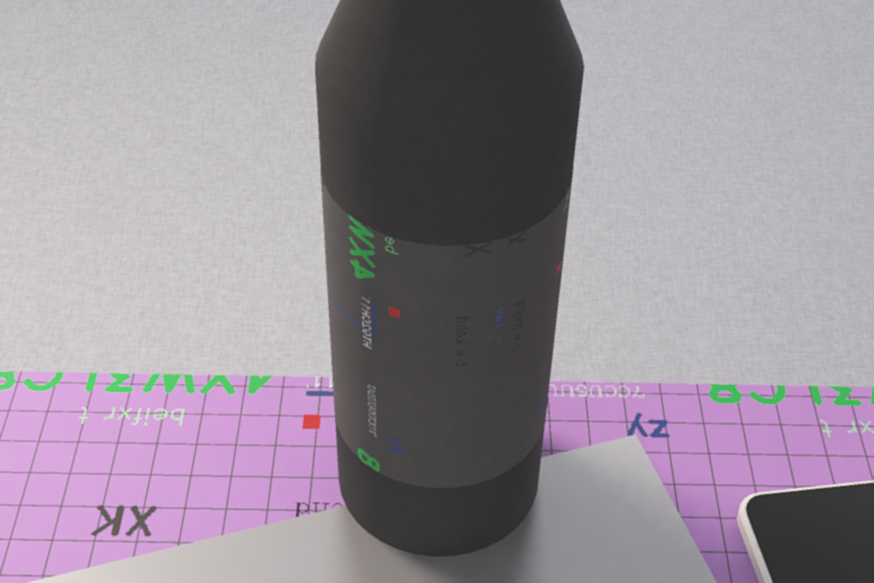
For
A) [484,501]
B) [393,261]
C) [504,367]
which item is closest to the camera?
[393,261]

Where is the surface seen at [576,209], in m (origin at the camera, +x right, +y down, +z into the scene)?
(0.217, -0.126, 2.061)

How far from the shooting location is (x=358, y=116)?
0.354 metres

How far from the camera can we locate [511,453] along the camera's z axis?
45.0 centimetres

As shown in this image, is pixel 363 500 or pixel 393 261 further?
pixel 363 500

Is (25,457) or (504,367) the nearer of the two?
(504,367)

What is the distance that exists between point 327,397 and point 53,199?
1636mm

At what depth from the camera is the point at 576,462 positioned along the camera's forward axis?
0.509m

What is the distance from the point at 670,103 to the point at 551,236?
6.345 ft

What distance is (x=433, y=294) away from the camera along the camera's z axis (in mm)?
387

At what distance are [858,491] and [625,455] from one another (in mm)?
86

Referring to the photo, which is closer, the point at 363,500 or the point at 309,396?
the point at 363,500

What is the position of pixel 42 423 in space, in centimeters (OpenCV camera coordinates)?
(-15.4, 5.1, 52.0)

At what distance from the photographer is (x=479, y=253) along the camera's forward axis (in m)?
0.377

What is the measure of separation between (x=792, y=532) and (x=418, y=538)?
5.30 inches

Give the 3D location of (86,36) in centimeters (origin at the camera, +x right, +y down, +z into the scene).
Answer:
(-62.9, -45.6, 238.4)

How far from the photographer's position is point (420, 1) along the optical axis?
337mm

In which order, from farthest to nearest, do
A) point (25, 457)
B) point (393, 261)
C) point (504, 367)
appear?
point (25, 457) > point (504, 367) > point (393, 261)

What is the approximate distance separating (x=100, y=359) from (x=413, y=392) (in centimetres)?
147.4

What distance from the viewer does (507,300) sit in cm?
39.4

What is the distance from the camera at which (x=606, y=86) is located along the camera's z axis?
229.8 cm

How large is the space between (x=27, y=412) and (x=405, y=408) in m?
0.181

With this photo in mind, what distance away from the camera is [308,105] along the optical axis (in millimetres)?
2247
